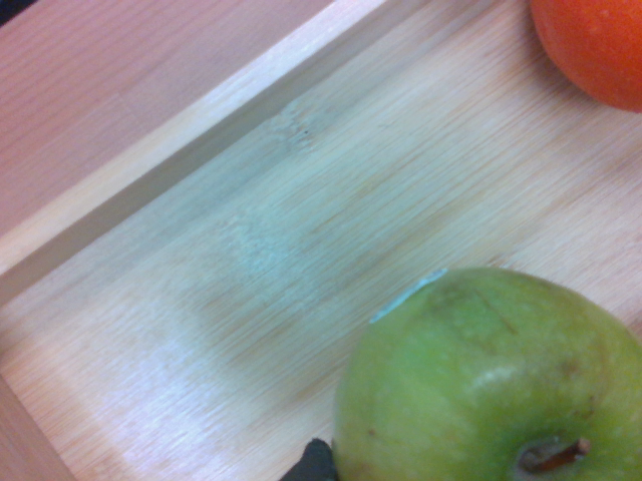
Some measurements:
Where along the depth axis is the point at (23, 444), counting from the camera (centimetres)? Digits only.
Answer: 18.1
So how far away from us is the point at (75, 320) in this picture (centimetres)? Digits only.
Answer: 19.6
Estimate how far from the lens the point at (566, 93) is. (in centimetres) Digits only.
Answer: 20.0
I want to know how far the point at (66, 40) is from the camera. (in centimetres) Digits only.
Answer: 19.8
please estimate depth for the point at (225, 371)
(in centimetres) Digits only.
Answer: 19.7
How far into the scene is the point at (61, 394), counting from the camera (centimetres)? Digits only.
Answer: 19.5
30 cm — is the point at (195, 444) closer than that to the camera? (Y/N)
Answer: Y
